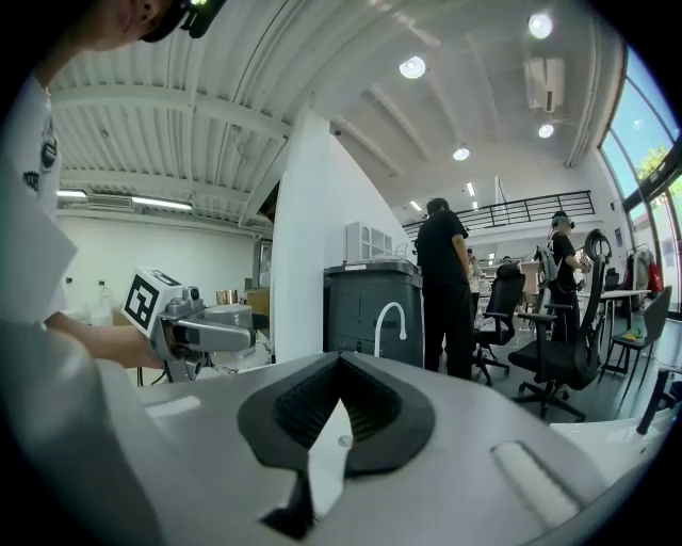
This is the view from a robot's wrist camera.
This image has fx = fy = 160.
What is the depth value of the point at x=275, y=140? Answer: 1.42 meters
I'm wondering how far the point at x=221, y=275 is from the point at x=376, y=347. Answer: 3.91 meters
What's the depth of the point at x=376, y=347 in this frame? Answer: 0.52 meters
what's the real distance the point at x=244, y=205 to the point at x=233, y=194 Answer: 0.29 meters
